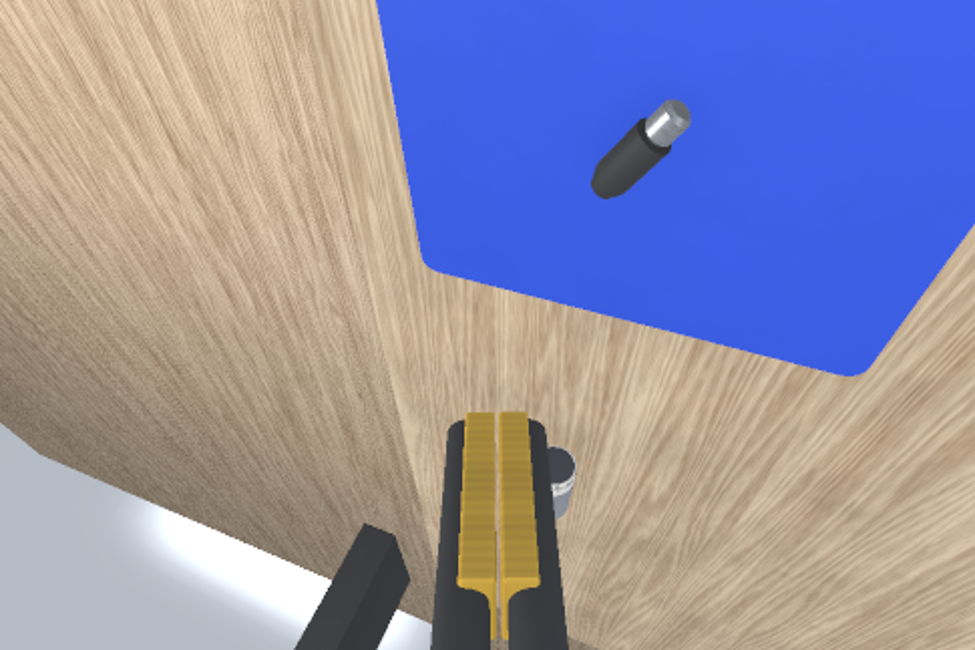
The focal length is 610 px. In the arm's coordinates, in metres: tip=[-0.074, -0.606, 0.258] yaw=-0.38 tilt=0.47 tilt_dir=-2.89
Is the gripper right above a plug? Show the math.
Plug: at (640, 149)
Where the gripper would land: (679, 43)
Error right in the image: about -0.004 m
Error up in the image: about -0.032 m
Image right, in the arm's axes = (cos(yaw), sin(yaw)) = (cos(-0.38), sin(-0.38)) = (0.929, -0.371)
Image up, in the arm's axes = (-sin(yaw), cos(yaw)) = (0.371, 0.929)
Move = error right * image right + error up * image up = -0.004 * (0.929, -0.371) + (-0.032) * (0.371, 0.929) = (-0.016, -0.028) m
Goal = tip + move = (-0.074, -0.606) + (-0.016, -0.028) = (-0.090, -0.634) m
Distance to move = sqrt((-0.016)^2 + (-0.028)^2) = 0.032 m
Lined up (within 0.02 m)? 0.032 >= 0.02, so no
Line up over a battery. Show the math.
Battery: at (561, 477)
Where the gripper would land: (679, 43)
Error right in the image: about -0.011 m
Error up in the image: about -0.291 m
Image right, in the arm's axes = (cos(yaw), sin(yaw)) = (cos(-0.38), sin(-0.38)) = (0.929, -0.371)
Image up, in the arm's axes = (-sin(yaw), cos(yaw)) = (0.371, 0.929)
Move = error right * image right + error up * image up = -0.011 * (0.929, -0.371) + (-0.291) * (0.371, 0.929) = (-0.118, -0.266) m
Goal = tip + move = (-0.074, -0.606) + (-0.118, -0.266) = (-0.192, -0.872) m
Distance to move = sqrt((-0.118)^2 + (-0.266)^2) = 0.291 m
Lined up before the move (within 0.02 m)? 0.291 >= 0.02, so no
